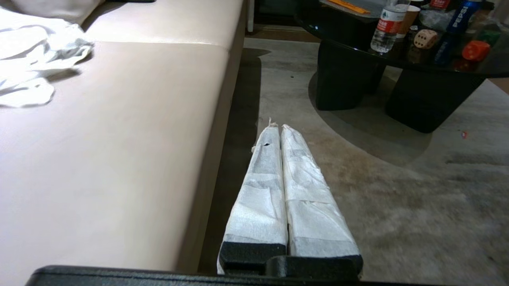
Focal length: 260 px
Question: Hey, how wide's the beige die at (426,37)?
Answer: Roughly 0.068 metres.

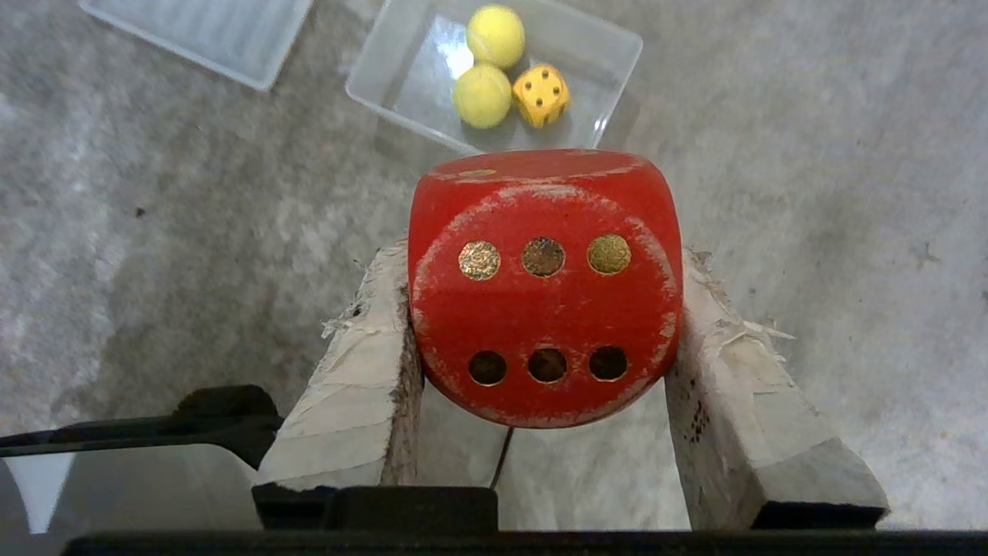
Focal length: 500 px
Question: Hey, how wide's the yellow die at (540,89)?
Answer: Roughly 0.055 metres.

